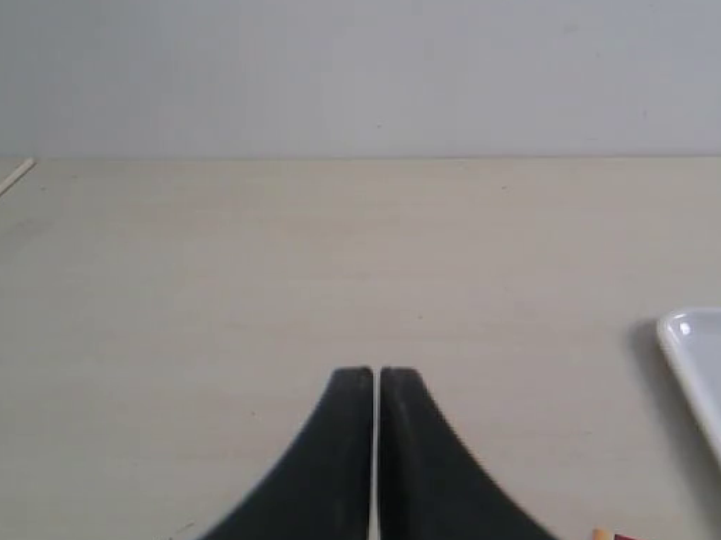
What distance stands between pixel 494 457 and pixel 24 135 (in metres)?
0.576

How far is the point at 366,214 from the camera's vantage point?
595 mm

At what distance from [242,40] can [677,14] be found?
38.4 centimetres

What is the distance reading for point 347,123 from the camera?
0.671 m

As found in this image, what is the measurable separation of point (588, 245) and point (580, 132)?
0.172 metres

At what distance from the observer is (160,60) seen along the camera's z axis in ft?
2.114

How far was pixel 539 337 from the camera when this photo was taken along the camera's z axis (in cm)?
44.5

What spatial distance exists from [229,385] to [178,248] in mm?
178

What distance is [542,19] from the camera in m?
0.600

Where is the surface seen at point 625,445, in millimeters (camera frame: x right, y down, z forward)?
(138, 91, 368)

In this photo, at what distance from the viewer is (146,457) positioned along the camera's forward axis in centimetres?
37.7

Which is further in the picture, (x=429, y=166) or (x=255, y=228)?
(x=429, y=166)

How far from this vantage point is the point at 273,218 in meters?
0.598

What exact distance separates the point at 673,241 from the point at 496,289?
157mm

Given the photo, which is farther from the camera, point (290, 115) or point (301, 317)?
point (290, 115)

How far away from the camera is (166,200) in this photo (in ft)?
2.090

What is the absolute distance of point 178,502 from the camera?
0.351 metres

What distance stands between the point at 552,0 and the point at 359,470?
591 mm

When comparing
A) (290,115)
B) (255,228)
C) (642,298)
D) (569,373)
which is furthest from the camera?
(290,115)

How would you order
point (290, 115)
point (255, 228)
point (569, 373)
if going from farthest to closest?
1. point (290, 115)
2. point (255, 228)
3. point (569, 373)

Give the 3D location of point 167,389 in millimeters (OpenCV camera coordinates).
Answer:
(-114, 70, 420)

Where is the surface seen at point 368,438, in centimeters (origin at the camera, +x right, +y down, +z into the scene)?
(0.1, 2.2, 9.3)

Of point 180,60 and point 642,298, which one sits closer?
point 642,298
